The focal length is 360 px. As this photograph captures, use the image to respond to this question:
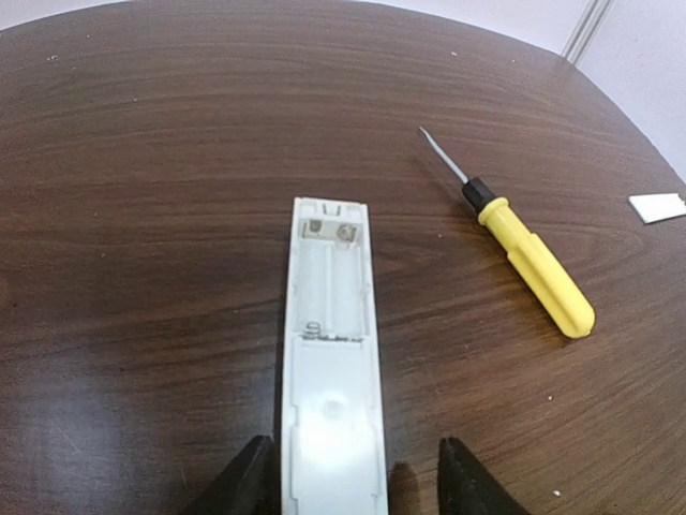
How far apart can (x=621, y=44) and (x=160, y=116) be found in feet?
2.360

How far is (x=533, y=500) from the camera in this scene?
109 mm

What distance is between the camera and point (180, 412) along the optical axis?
0.348ft

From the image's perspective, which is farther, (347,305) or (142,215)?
(142,215)

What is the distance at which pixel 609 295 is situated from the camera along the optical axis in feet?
0.589

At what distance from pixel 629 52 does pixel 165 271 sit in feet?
2.423

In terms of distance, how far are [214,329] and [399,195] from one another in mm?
113

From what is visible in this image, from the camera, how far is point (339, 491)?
0.272 feet

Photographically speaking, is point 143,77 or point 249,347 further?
point 143,77

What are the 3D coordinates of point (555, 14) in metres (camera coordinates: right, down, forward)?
(0.364, -0.452, 0.466)

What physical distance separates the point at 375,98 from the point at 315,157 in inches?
3.48

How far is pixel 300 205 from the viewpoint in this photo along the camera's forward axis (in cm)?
13.8

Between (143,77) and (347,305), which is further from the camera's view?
(143,77)

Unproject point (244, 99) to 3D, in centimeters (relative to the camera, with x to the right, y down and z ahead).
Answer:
(-7.0, -10.9, 21.0)

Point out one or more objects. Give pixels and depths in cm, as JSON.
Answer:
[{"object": "yellow-handled screwdriver", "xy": [533, 268], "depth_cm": 16.1}, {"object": "white remote control", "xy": [331, 376], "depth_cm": 10.2}, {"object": "flat white cover strip", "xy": [656, 206], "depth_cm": 26.4}]

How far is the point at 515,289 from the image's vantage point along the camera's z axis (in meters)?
0.166

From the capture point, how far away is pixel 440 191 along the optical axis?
194 millimetres

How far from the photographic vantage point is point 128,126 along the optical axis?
178 millimetres
